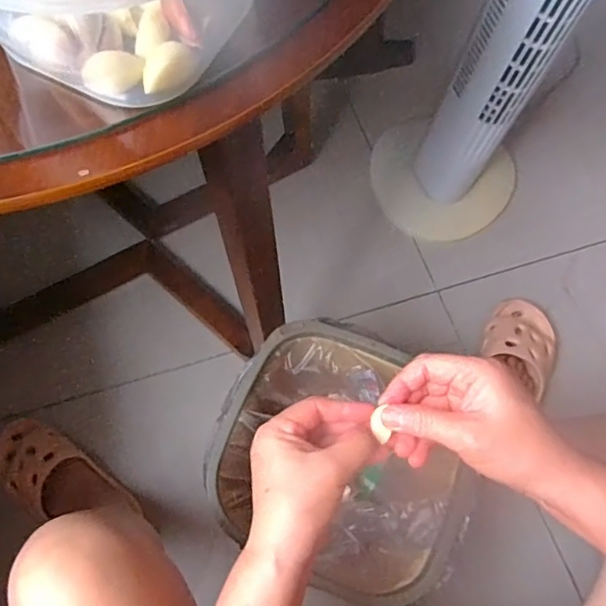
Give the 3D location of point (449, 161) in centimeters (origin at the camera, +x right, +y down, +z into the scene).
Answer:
(22.3, -21.8, 83.6)

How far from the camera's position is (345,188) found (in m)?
0.93

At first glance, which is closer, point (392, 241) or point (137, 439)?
point (137, 439)

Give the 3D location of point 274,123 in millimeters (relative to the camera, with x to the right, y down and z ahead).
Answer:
(-49, -299, 871)

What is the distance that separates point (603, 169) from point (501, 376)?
3.122 feet

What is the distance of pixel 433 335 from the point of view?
2.847 ft

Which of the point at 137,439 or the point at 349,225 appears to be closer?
the point at 137,439

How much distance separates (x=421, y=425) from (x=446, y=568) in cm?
22.1

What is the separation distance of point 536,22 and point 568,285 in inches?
18.82

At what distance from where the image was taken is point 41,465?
26.41 inches

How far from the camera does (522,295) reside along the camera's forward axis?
0.90 meters

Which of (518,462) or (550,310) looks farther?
(550,310)

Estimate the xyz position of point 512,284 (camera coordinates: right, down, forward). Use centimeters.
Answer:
(34.4, -3.0, 90.4)

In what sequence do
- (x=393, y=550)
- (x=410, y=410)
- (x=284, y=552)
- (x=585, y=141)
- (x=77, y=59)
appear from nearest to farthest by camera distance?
(x=77, y=59) < (x=284, y=552) < (x=410, y=410) < (x=393, y=550) < (x=585, y=141)

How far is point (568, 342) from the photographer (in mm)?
858

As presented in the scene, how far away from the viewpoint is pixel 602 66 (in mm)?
1079

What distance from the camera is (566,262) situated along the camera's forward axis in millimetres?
948

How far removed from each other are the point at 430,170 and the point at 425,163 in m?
0.01

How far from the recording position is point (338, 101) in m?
0.96

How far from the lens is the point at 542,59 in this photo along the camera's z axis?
0.62 m

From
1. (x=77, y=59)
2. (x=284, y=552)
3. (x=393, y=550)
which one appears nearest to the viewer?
(x=77, y=59)

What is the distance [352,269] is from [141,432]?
1.457 feet

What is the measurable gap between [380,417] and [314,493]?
0.226ft
